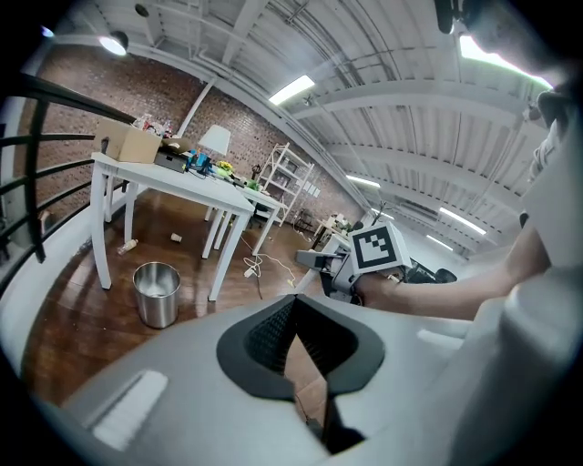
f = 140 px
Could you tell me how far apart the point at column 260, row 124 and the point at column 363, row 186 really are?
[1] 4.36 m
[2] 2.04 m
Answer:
1
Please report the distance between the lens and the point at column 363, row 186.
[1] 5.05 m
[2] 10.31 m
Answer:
1
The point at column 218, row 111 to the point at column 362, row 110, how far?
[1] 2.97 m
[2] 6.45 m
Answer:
1
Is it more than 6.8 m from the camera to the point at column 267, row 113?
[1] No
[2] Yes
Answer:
1
